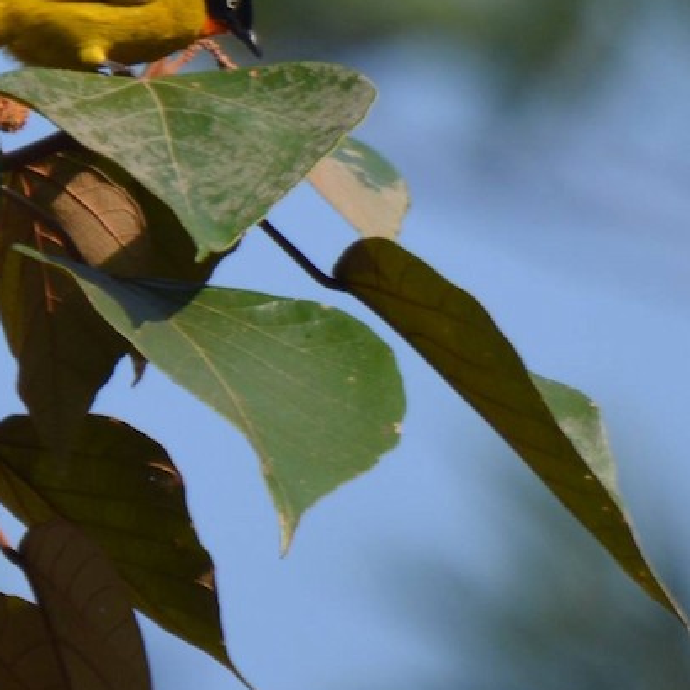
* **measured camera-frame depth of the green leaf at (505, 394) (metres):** 1.42
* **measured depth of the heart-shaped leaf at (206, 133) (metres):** 1.38
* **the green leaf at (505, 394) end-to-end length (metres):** 0.20
